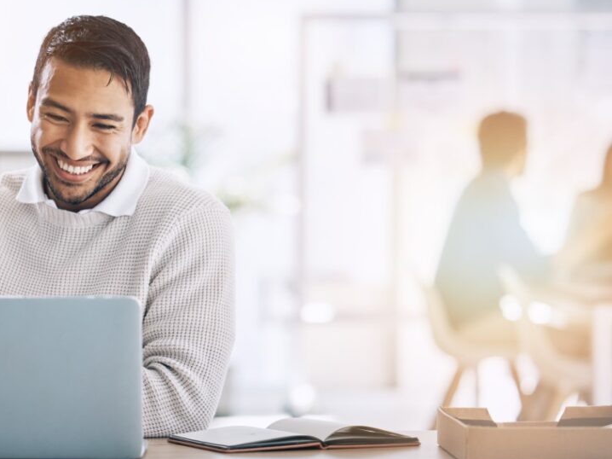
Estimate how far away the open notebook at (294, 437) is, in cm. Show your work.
Endpoints: (169, 442), (405, 434)
True size: about 32.6 cm
Size in the image = sqrt((405 - 169)^2 + (442 - 434)^2) = 236 px
Focal length: about 1890 px
Depth = focal length * true size / size in the image = 1890 * 32.6 / 236 = 261.1 cm
